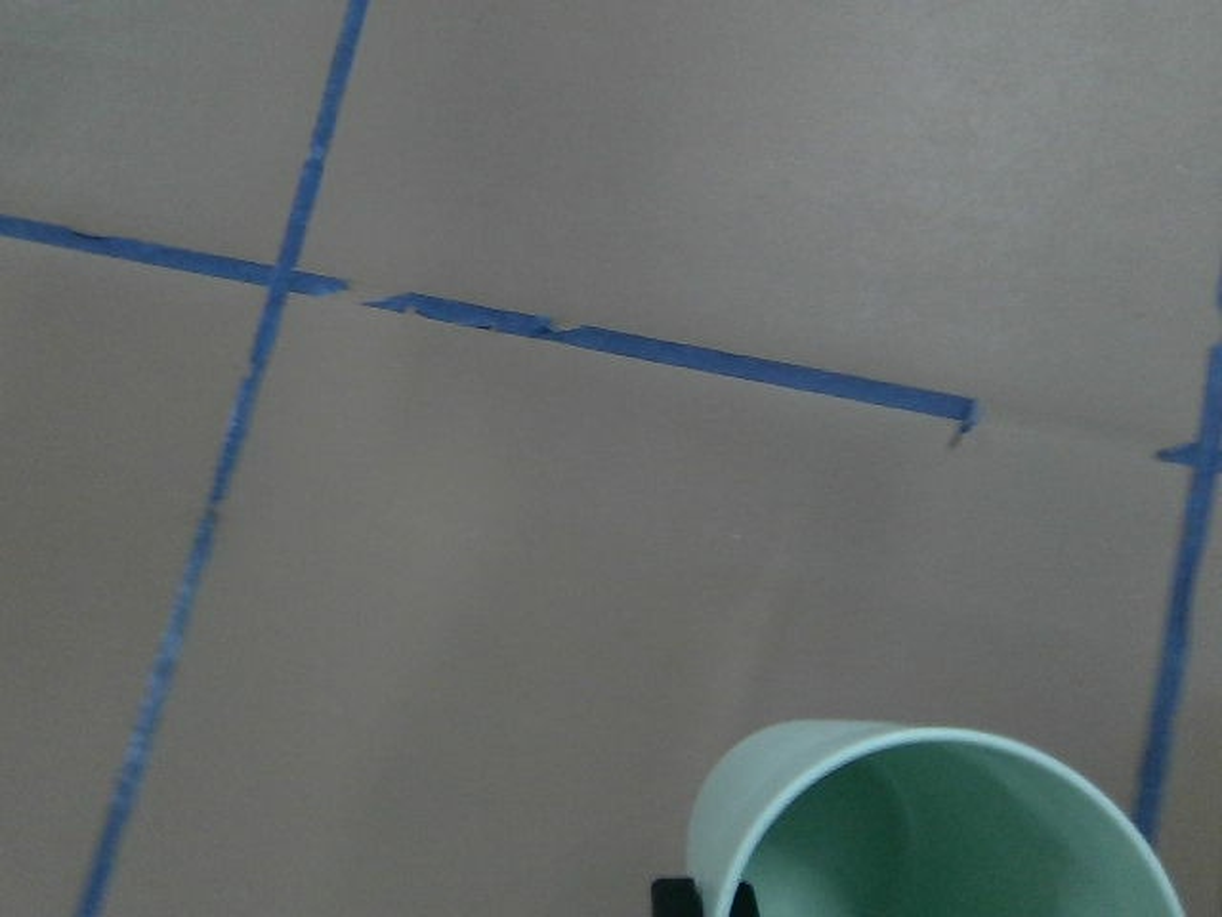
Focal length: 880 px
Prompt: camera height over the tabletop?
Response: The camera is at 365 mm.

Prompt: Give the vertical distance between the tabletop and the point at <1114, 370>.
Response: Its height is 0 mm.

